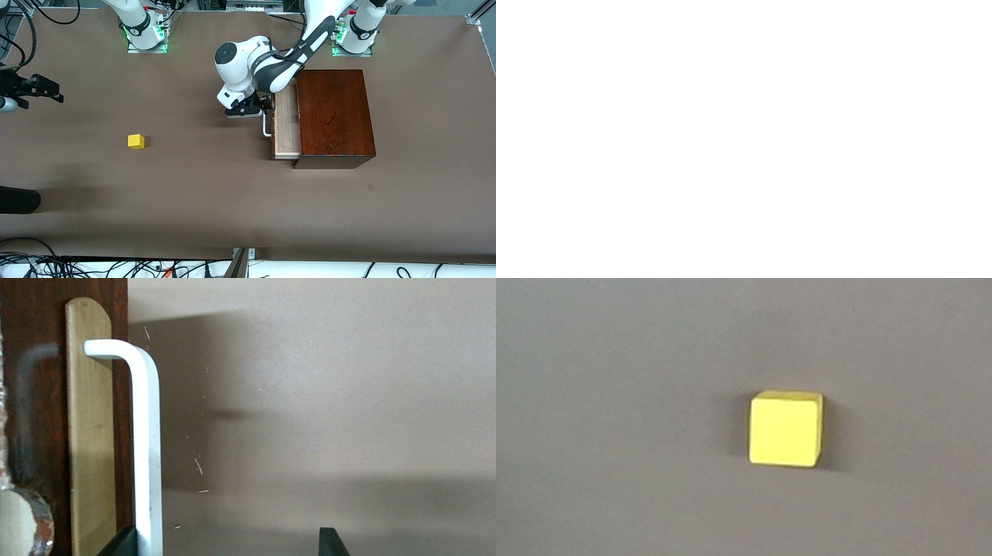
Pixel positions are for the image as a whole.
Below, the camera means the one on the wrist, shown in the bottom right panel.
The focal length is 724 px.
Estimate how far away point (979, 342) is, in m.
0.570
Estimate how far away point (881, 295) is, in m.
0.567
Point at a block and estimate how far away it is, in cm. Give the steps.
Position in the image: (786, 430)
Edge pixels: (787, 390), (787, 467)
Size in pixels = 467 − 390 = 77 px
True size ≈ 5.8 cm
Distance from the camera = focal length × true size / size in pixels = 724 × 5.8 / 77 = 54.5 cm
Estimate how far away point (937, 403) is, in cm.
58.1
